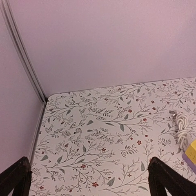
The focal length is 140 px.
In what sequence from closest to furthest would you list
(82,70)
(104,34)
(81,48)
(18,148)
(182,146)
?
(182,146), (18,148), (104,34), (81,48), (82,70)

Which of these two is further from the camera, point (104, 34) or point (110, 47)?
point (110, 47)

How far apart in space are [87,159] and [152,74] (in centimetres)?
49.8

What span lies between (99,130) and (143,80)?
351mm

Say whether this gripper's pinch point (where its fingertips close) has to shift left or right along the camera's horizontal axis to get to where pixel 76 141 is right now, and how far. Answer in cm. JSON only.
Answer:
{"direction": "left", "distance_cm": 7.3}

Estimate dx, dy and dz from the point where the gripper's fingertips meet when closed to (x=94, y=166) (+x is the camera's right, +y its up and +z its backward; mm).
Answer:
(-3, -175, -327)

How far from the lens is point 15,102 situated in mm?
477

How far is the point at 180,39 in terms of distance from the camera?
1.737ft

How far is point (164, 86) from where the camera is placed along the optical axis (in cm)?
65.3

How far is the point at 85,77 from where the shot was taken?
0.66 meters

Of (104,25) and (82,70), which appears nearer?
(104,25)

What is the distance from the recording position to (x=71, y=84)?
68.4 cm

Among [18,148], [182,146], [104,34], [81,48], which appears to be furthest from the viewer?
[81,48]

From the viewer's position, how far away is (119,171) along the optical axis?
0.40 meters

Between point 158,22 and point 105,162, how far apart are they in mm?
570

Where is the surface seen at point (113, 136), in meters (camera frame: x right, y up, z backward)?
(0.057, -0.140, -0.499)

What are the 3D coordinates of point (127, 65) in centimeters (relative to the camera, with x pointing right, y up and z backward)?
(14.0, 15.1, -62.3)

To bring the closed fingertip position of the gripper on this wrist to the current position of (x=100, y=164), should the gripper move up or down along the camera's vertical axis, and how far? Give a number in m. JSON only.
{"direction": "down", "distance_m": 0.167}

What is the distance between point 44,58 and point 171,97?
0.61m

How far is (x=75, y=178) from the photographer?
394mm

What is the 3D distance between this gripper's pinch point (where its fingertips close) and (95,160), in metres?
0.38

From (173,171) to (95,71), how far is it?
0.59 m

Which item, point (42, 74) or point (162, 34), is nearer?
point (162, 34)

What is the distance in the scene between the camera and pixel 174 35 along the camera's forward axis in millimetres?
518

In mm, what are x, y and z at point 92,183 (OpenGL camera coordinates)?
(-13, -267, -377)

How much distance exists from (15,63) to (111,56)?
413 millimetres

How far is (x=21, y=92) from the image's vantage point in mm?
523
